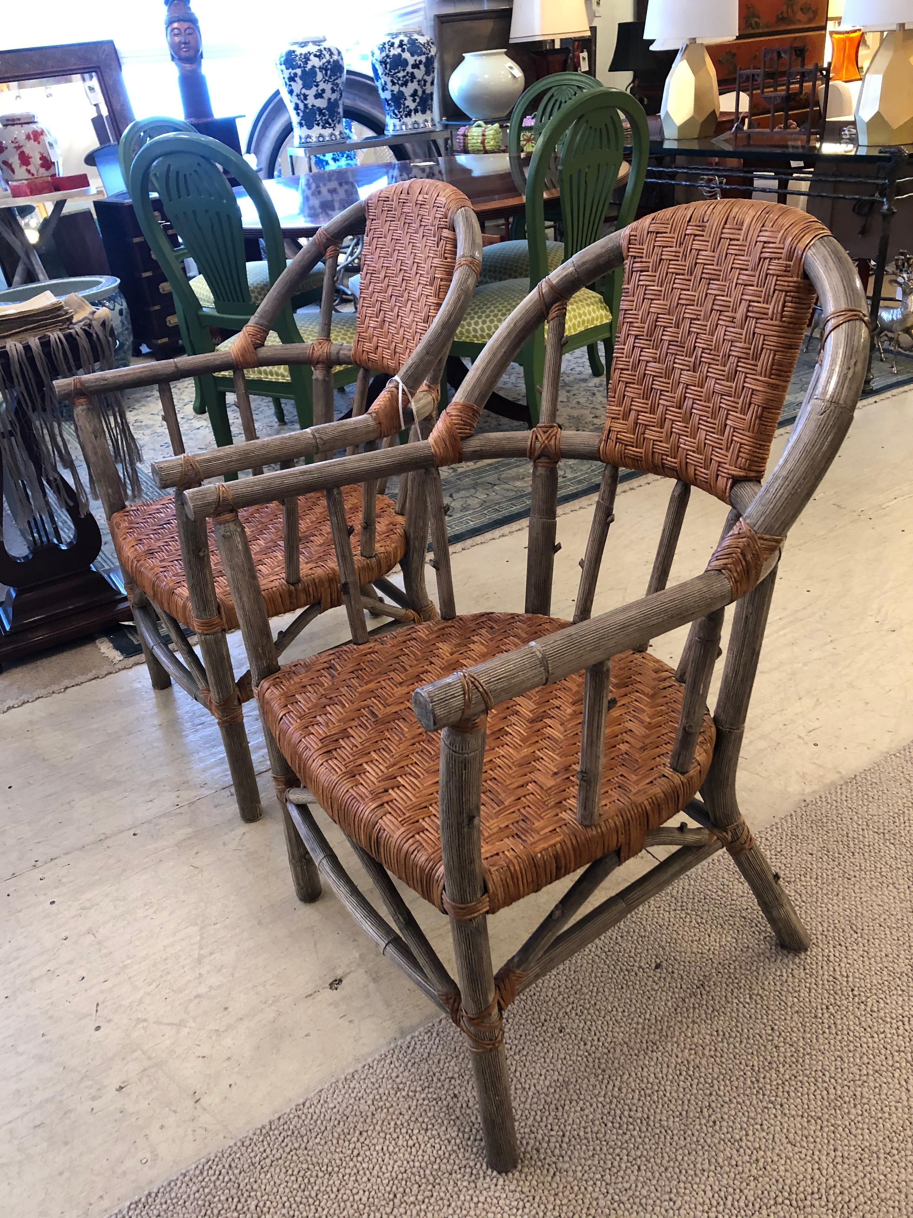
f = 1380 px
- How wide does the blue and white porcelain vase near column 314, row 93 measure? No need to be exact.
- Approximately 0.2 m.
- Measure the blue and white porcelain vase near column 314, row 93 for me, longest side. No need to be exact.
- Approximately 0.4 m.
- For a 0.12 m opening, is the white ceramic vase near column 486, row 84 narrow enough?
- No.
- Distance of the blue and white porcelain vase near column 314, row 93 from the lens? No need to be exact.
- Approximately 4.7 m.
